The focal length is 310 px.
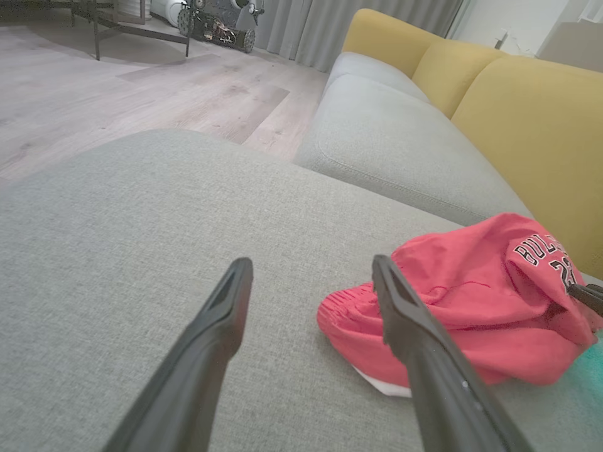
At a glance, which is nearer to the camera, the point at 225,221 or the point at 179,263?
the point at 179,263

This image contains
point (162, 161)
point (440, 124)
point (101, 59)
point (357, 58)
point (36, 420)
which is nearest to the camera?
point (36, 420)

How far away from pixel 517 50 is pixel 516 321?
2087 mm

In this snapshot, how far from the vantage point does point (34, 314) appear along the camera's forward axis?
0.175 m

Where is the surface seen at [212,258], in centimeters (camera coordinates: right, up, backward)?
(-6.9, -2.6, -24.0)

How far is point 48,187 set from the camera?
27.3 cm

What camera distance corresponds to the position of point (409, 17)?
305.6 centimetres

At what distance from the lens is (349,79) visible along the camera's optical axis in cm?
133.1

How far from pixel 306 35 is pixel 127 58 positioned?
2.104 metres

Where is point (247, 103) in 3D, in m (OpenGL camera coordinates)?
(-0.304, 0.692, -1.767)

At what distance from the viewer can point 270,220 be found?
299 mm

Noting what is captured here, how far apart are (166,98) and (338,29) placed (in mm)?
2478

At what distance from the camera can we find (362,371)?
0.184 metres

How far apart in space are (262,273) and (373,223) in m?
0.163

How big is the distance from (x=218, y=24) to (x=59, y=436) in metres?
3.317

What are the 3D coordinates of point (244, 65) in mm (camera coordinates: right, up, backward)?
(-452, 1285, -2510)

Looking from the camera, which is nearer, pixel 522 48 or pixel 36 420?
pixel 36 420

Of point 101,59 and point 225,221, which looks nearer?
point 225,221

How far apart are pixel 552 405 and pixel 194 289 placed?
0.911ft

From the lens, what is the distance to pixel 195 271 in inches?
8.89

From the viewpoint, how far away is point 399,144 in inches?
27.35

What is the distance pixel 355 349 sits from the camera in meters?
0.184

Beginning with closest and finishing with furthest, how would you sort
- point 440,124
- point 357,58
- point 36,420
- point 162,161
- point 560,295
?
point 36,420 → point 560,295 → point 162,161 → point 440,124 → point 357,58
